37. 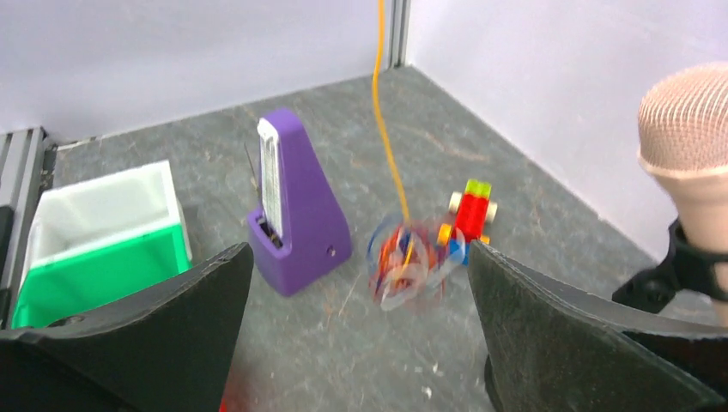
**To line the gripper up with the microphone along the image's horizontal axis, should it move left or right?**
right

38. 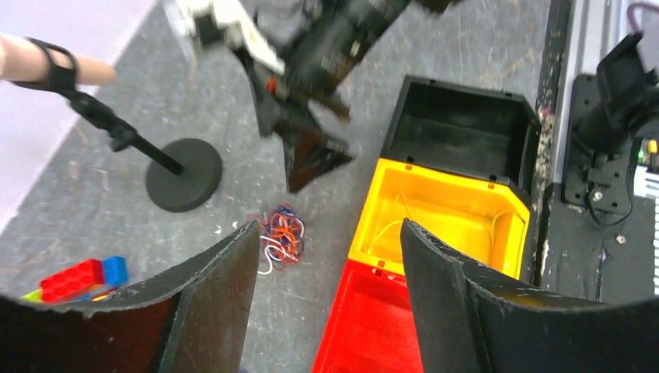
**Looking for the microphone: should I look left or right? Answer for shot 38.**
left

